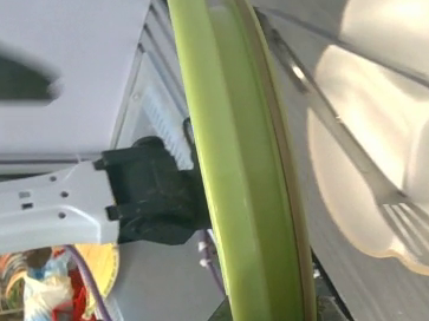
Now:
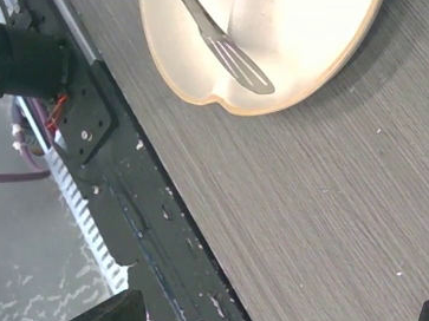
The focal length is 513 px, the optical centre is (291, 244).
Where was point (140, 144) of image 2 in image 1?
[319, 279]
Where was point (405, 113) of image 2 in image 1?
out of view
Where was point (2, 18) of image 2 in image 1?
[187, 146]
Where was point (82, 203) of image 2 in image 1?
out of view
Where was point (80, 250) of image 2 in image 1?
out of view
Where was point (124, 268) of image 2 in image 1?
out of view
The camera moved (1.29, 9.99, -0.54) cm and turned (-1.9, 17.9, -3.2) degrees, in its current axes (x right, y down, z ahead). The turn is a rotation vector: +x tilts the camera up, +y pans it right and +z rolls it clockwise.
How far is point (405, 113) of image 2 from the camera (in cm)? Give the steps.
Match in image 1: out of view, so can't triangulate
Estimated depth ≈ 32.7 cm
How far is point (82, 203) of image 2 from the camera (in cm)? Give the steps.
Match in image 1: out of view, so can't triangulate
Estimated depth ≈ 51.7 cm
